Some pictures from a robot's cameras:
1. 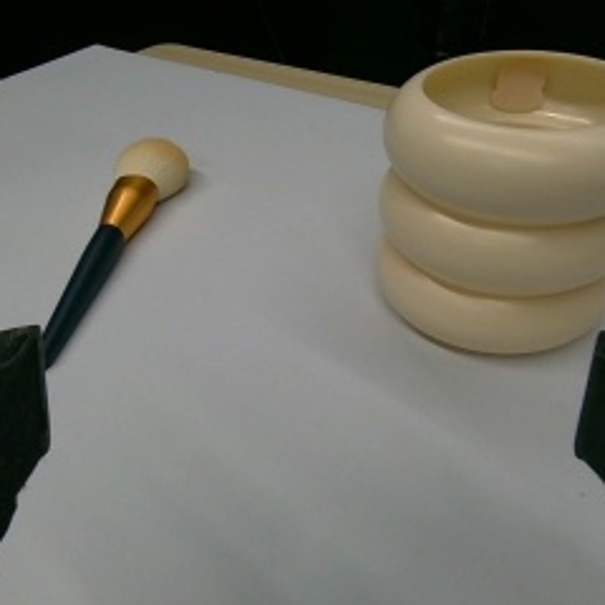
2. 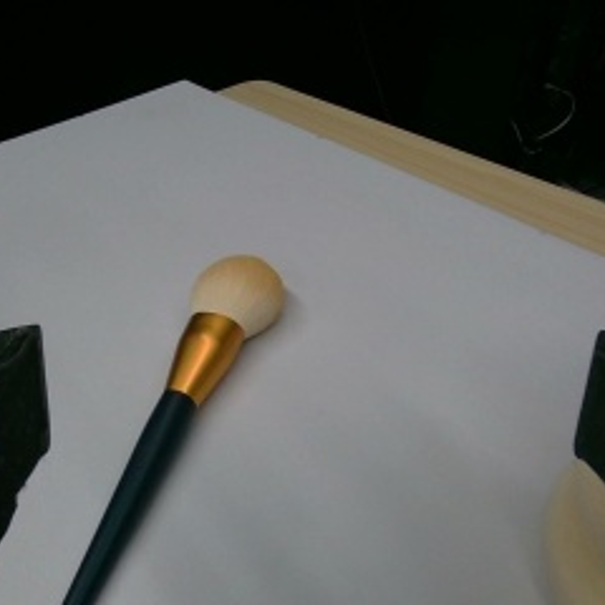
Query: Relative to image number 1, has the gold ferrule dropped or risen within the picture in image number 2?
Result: dropped
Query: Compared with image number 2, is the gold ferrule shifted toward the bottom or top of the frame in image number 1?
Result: top
